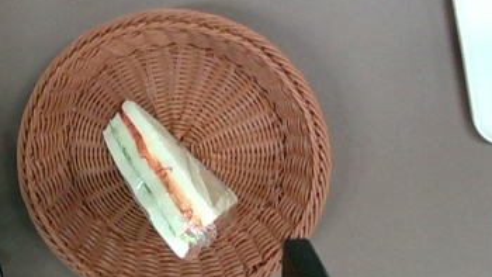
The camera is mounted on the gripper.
| the sandwich breadth | 0.064 meters. |
| depth at the basket | 0.537 meters. |
